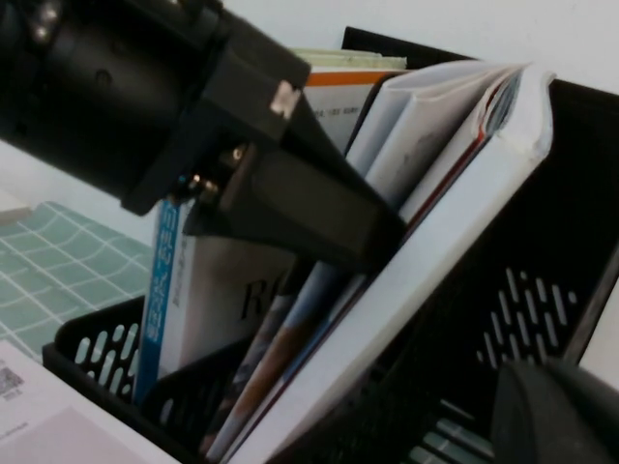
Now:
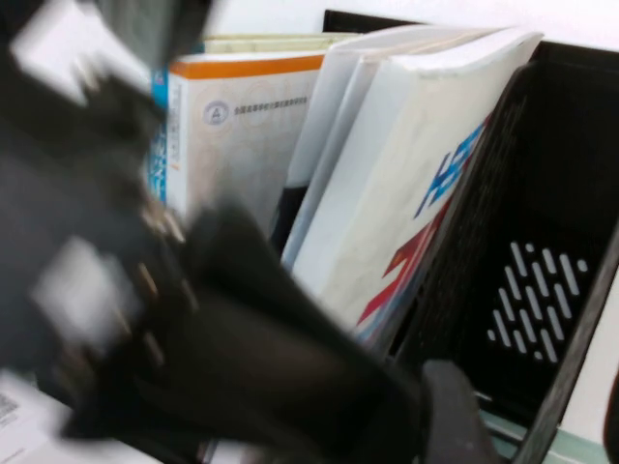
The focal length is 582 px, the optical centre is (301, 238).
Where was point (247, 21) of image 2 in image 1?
[270, 30]
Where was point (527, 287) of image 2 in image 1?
[518, 313]
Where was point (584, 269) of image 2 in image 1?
[574, 300]
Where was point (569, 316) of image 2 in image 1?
[555, 344]
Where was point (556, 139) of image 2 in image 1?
[558, 172]
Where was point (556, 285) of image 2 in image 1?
[546, 314]
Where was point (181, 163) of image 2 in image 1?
hidden
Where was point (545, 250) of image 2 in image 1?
[538, 279]
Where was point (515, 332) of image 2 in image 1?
[503, 355]
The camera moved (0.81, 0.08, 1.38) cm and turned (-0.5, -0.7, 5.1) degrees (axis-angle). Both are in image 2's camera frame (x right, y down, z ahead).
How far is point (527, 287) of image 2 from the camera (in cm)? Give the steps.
In image 1: (518, 313)
Lens distortion: small
With the camera's turn undone = (518, 313) rotated by (0.5, 0.7, -5.1) degrees = (532, 288)
Parallax in x = 532 - 527 = 5 px, too small to triangulate
Depth by eye ≈ 41.6 cm
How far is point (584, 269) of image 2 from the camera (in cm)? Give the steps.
In image 1: (574, 300)
Lens distortion: small
With the camera's turn undone = (574, 300) rotated by (0.5, 0.7, -5.1) degrees = (587, 270)
Parallax in x = 587 - 584 = 3 px, too small to triangulate
Depth by eye ≈ 39.0 cm
